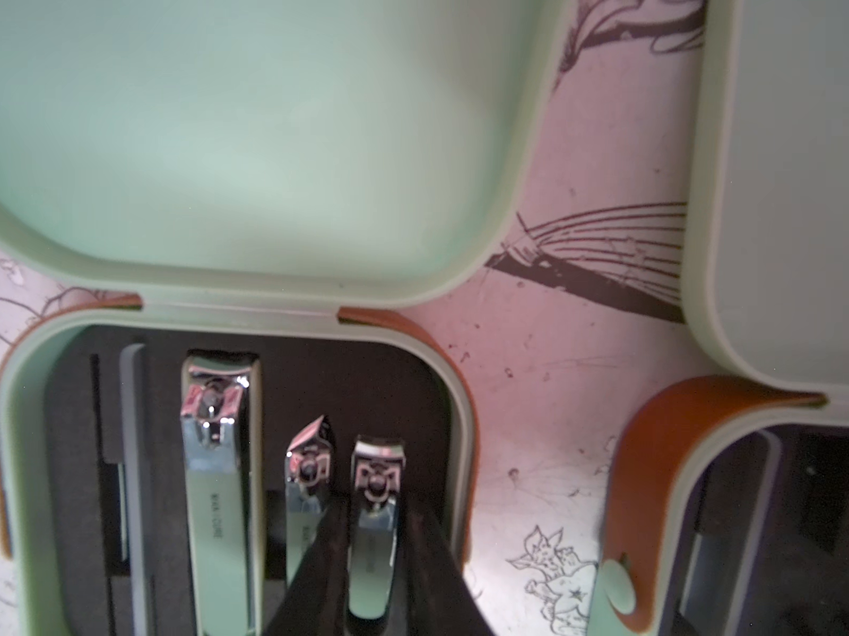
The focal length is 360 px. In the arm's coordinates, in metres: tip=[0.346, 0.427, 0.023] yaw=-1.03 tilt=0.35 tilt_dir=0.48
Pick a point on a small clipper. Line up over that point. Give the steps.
Small clipper: pixel (374, 473)
Where the gripper would land: (378, 513)
Offset right in the picture ≈ -0.002 m
Offset up in the picture ≈ 0.014 m
Picture right, in the arm's axes = (cos(yaw), sin(yaw)) = (cos(-1.03), sin(-1.03)) = (0.515, -0.857)
Picture up, in the arm's axes = (-sin(yaw), cos(yaw)) = (0.857, 0.515)
Move = offset right * picture right + offset up * picture up = -0.002 * (0.515, -0.857) + 0.014 * (0.857, 0.515) = (0.011, 0.009) m
Target = tip + move = (0.346, 0.427) + (0.011, 0.009) = (0.357, 0.436) m
Distance to move = sqrt(0.011^2 + 0.009^2) = 0.014 m
Lined up before moving (within 0.02 m)? 0.014 < 0.02, so yes
